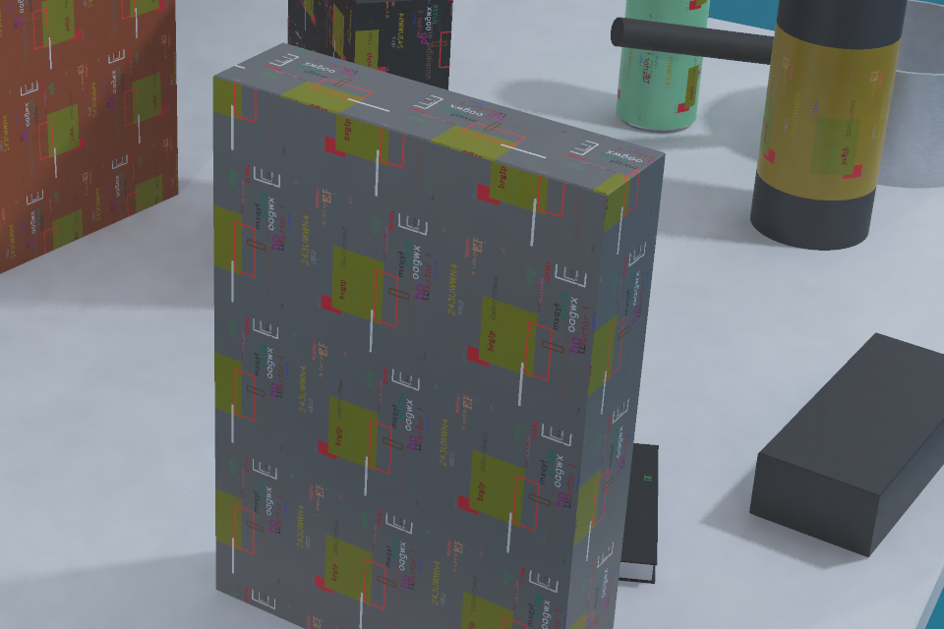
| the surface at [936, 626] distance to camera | 2.20 m |
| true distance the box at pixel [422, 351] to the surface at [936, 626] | 1.41 m |
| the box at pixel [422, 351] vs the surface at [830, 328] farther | The surface at [830, 328] |
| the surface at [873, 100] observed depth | 1.42 m |
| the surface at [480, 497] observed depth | 0.95 m |
